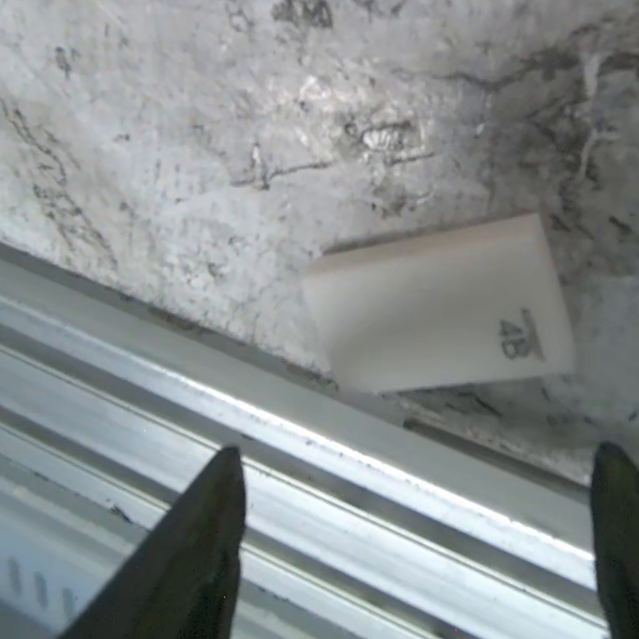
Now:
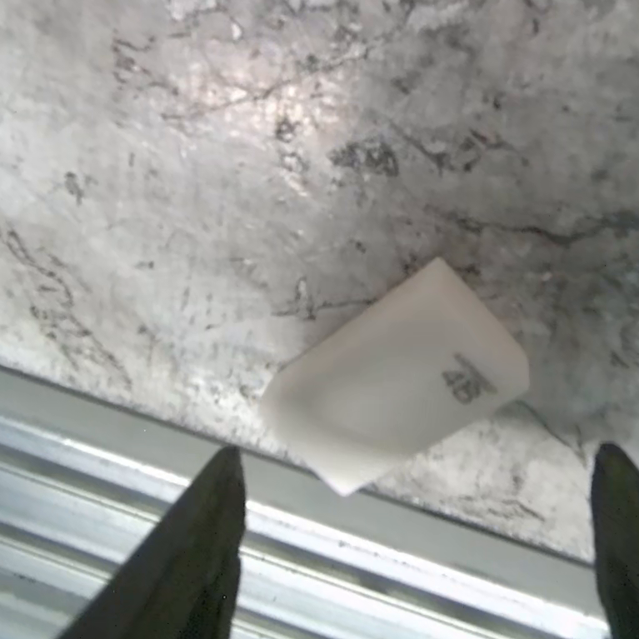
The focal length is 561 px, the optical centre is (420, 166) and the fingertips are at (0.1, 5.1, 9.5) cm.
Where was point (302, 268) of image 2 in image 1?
[254, 133]
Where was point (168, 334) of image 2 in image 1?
[145, 210]
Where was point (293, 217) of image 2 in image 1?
[243, 78]
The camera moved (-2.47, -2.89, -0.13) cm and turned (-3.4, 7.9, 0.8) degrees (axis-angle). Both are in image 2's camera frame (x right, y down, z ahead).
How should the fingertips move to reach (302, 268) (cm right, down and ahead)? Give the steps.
Match in image 1: (254, 133)
Lens distortion: small
Without the rotation = (254, 133) rotated by (3.4, -7.9, -0.8) degrees = (164, 100)
Shift in y = 100 - 268 = -168 px
Pixels from centre = 100 - 166 = -66 px
Depth = (focal length · move down - pixels from centre · move ahead) / shift = (561 · (-2.89) - (-66) · (-0.13)) / (-168) = (-1621.29 - 8.58) / (-168) = -1629.87 / (-168) = 9.7 cm
Right of the camera = (x - centre x) · depth / focal length = (302 - 420) · 9.7 / 561 = -2.0 cm
Down from the camera = (y - centre y) · depth / focal length = (268 - 166) · 9.7 / 561 = 1.8 cm
Offset = (right, down, depth) - fingertips = (-2.0, 1.8, 9.7) - (0.1, 5.1, 9.5) = (-2.1, -3.3, 0.2) cm
If I closed now, would that point be between the fingertips? no
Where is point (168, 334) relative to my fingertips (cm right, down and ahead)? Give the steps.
Match in image 1: (145, 210)
Lens distortion: small
Without the rotation = (145, 210) rotated by (3.4, -7.9, -0.8) degrees = (43, 184)
Shift in y = 184 - 334 = -150 px
Pixels from centre = 184 - 166 = 18 px
Depth = (focal length · move down - pixels from centre · move ahead) / shift = (561 · (-2.89) - 18 · (-0.13)) / (-150) = (-1621.29 - (-2.34)) / (-150) = -1618.95 / (-150) = 10.8 cm
Right of the camera ≈ -4.8 cm
Down from the camera ≈ 3.0 cm
Offset = (right, down, depth) - fingertips = (-4.8, 3.0, 10.8) - (0.1, 5.1, 9.5) = (-4.9, -2.1, 1.3) cm
If I closed now, would that point be between the fingertips? no
